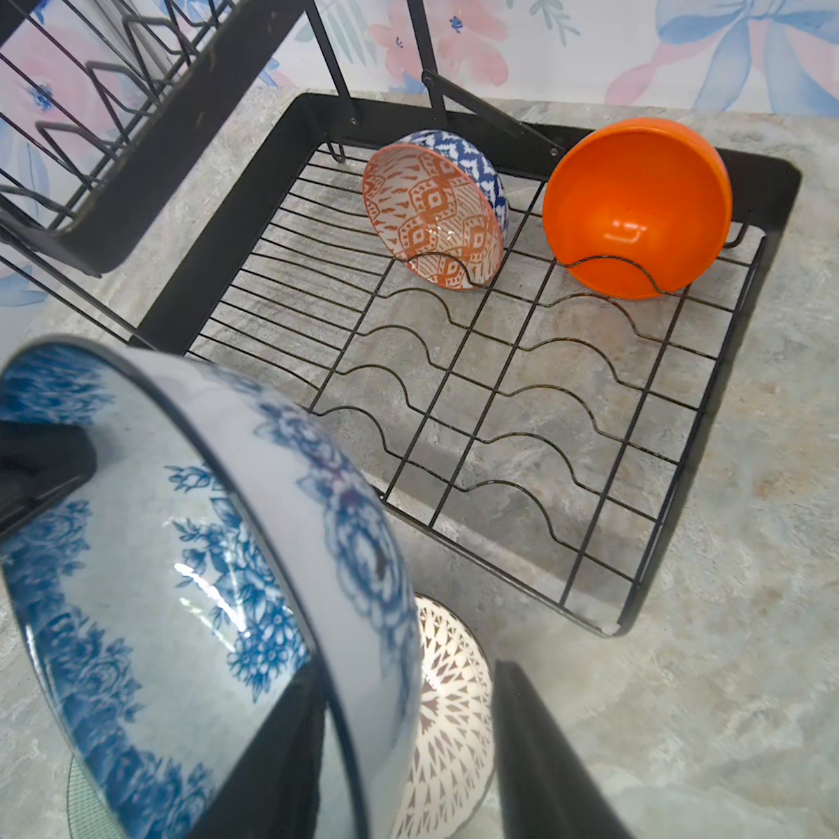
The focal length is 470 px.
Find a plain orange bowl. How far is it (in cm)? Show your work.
Pixel: (641, 187)
Endpoints: (613, 125), (663, 292)
Size in pixels = √((663 - 613)² + (292 - 125)²) = 174 px
Real size ≈ 11.0 cm
Depth = focal length · real size / size in pixels = 470 · 11.0 / 174 = 29.7 cm
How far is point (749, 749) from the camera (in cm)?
24.6
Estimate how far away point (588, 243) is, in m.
0.339
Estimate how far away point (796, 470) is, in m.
0.284
